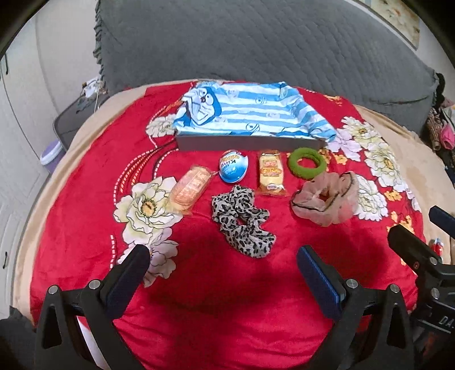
- How wide do my fingers need to spread to hold the orange biscuit pack located at (x=189, y=189)? A rough figure will do. Tell me briefly.
- About 4 cm, judging by the image.
- How far would I have to move to get from the orange biscuit pack located at (x=189, y=189) to the yellow snack pack located at (x=270, y=174) in a straight line? A rough figure will do. Tell me briefly.
- Somewhere around 13 cm.
- how far away is the beige sheer scrunchie located at (x=327, y=199) from the camera in this shot
A rough figure will do. Tell me briefly.
- I'd say 24 cm.
- Teleop here, how wide is the leopard scrunchie located at (x=242, y=222) so I can set the jaws? A rough figure will do. Tell me briefly.
- I'd say 6 cm.
- The yellow snack pack located at (x=270, y=174) is how far from the camera? A rough figure will do. Tell me briefly.
- Roughly 28 cm.
- How far apart are the blue egg located at (x=233, y=170) and the red floral blanket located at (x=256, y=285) in real space, point to point? A rough figure will do. Tell me briefly.
- 17 cm or so.
